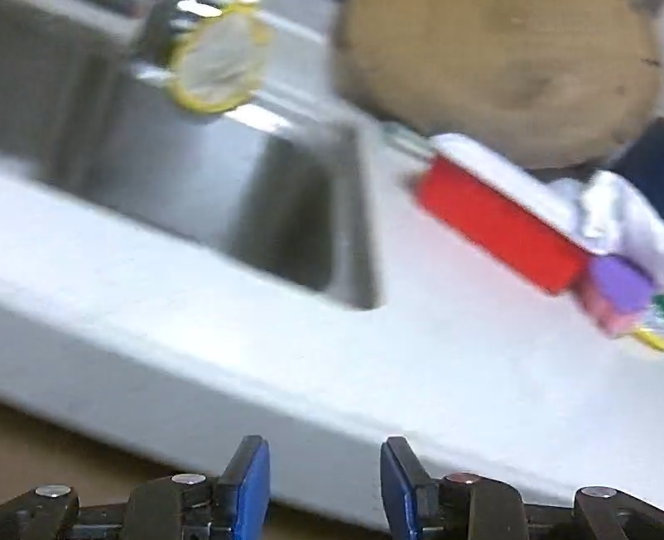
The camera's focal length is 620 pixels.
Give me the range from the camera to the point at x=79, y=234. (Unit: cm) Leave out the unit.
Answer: 27.0
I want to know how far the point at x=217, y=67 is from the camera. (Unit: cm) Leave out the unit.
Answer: 59.1
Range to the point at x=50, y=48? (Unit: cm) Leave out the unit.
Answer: 60.3
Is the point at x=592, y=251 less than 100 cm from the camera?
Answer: Yes
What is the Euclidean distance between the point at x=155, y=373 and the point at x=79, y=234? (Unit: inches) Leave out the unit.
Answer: 3.4
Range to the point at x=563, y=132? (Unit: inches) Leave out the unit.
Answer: 27.2
